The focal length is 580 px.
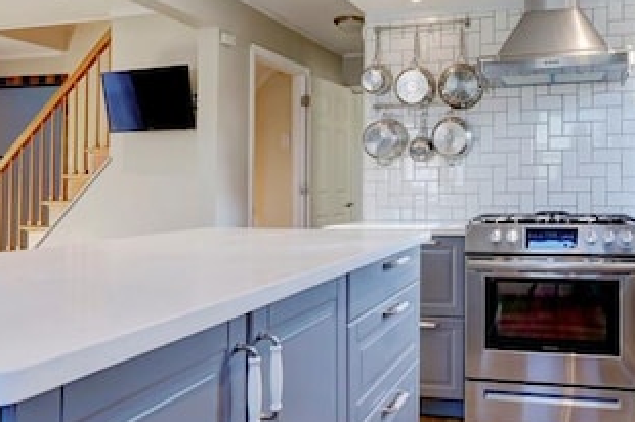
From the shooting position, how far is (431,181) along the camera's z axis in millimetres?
3574

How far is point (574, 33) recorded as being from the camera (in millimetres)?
2798

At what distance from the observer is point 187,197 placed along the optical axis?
14.8 feet

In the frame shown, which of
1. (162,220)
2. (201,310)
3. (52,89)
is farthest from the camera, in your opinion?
(52,89)

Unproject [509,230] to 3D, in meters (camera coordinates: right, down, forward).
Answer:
(0.93, 0.09, 2.68)

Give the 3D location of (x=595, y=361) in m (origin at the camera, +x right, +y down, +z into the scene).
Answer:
(1.30, 0.71, 2.53)

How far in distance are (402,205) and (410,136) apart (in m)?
0.45

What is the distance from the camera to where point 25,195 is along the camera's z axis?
5.87m

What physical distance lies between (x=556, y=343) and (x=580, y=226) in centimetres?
57

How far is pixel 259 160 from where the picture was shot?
19.1ft

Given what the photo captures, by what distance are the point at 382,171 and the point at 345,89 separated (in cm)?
255

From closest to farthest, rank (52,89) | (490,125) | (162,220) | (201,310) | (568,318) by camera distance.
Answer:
(201,310) → (568,318) → (490,125) → (162,220) → (52,89)

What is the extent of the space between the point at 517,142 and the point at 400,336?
193cm

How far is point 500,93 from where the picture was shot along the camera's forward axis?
3366mm

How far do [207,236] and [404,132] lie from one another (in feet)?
6.17

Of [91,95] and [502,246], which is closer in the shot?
[502,246]

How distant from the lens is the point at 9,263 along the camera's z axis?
147 cm

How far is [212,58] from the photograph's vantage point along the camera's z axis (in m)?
4.19

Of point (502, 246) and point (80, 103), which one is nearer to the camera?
point (502, 246)

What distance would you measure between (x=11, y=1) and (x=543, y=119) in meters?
4.04

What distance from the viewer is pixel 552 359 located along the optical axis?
2.61 m

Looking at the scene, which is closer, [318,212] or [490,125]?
[490,125]

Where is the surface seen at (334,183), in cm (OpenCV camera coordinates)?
(21, -28, 581)
